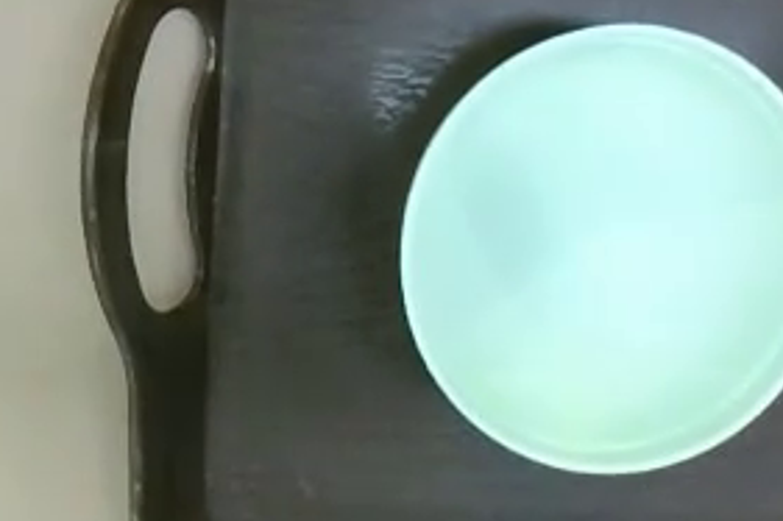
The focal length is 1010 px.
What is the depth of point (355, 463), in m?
0.320
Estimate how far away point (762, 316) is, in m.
0.290
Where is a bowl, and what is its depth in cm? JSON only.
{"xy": [619, 282], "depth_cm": 29.7}
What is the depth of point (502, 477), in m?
0.329
